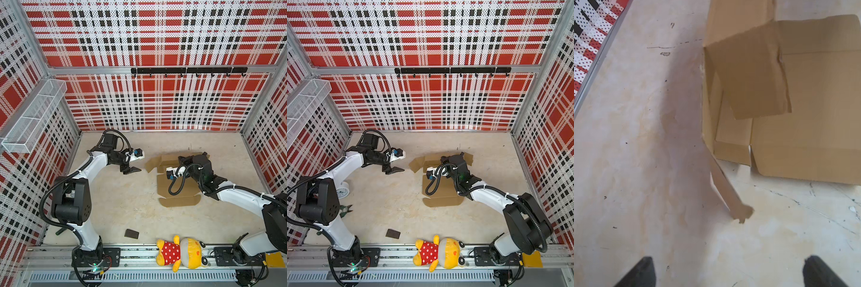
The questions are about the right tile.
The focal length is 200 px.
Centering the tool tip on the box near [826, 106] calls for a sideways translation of 11.7cm to the right.
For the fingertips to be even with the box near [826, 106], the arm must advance 17.2cm.
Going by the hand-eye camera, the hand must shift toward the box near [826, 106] up.
